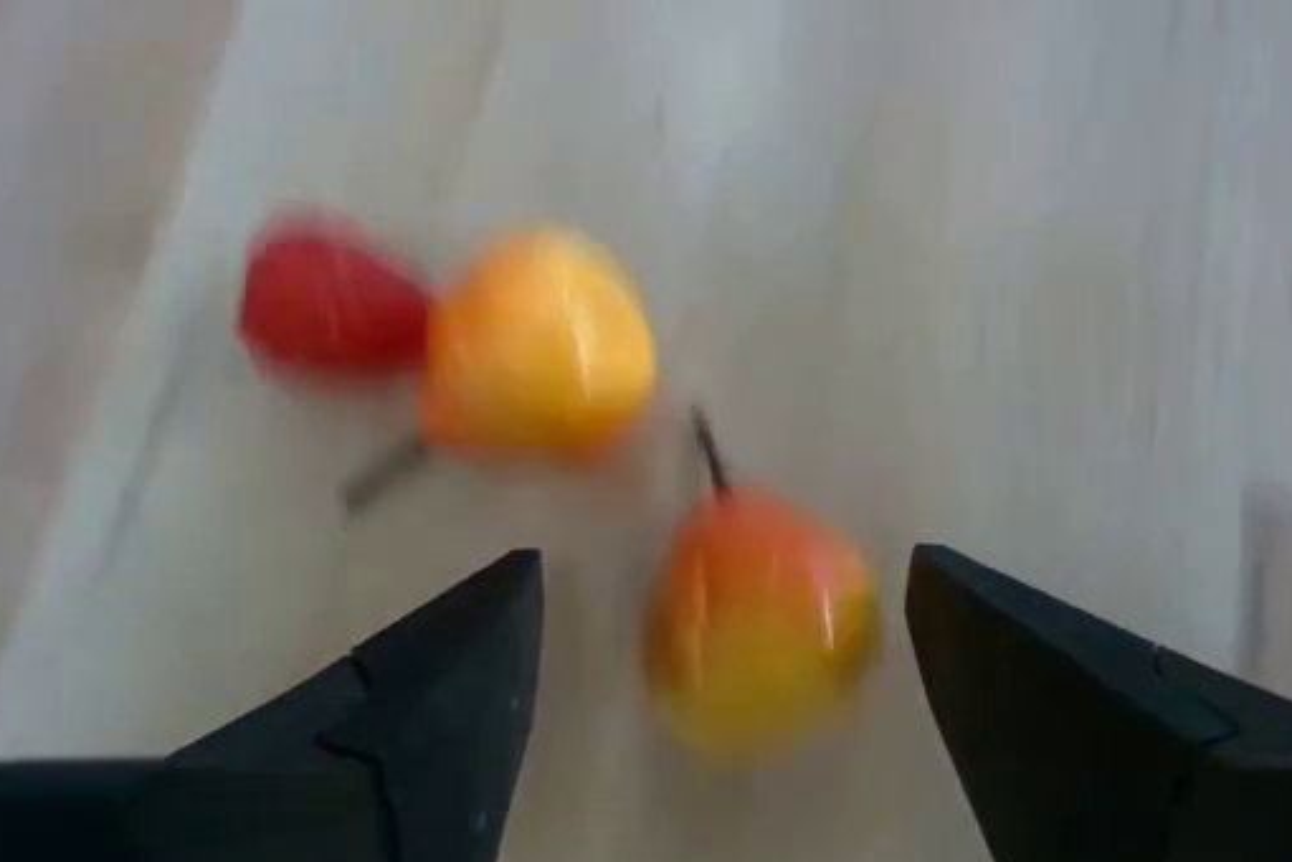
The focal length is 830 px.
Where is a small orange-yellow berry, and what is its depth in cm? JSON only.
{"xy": [753, 622], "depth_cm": 9.3}
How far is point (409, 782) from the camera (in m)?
0.064
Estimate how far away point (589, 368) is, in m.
0.103
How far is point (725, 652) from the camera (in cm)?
9.3
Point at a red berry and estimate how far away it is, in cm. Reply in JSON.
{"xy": [330, 302], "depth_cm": 11.3}
